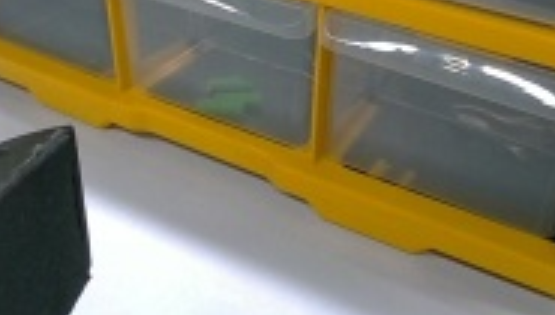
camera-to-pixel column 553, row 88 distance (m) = 0.228
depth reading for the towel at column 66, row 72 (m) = no towel in this image
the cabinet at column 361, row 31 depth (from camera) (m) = 0.259
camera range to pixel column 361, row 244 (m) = 0.305
